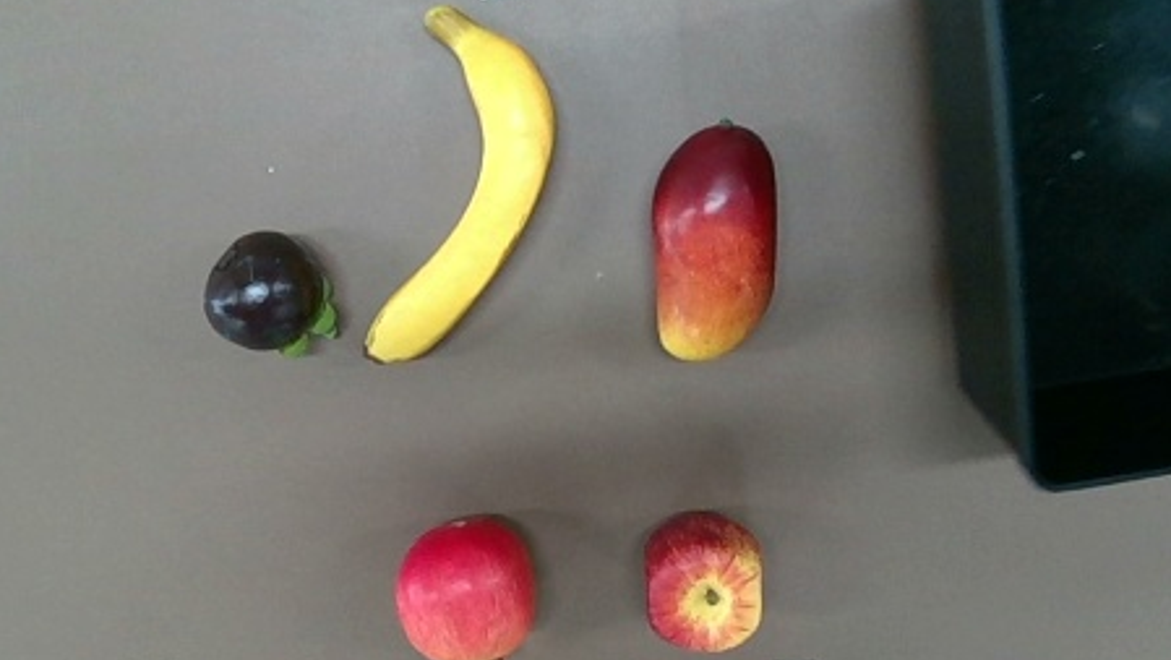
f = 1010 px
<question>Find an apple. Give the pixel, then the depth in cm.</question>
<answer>(705,580), 52.6 cm</answer>
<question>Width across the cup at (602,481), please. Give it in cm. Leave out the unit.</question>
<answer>Not in this picture</answer>
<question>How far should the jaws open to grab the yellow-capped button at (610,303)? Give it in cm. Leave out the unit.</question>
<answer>No yellow-capped button visible</answer>
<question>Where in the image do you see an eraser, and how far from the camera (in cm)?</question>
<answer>No eraser in this image</answer>
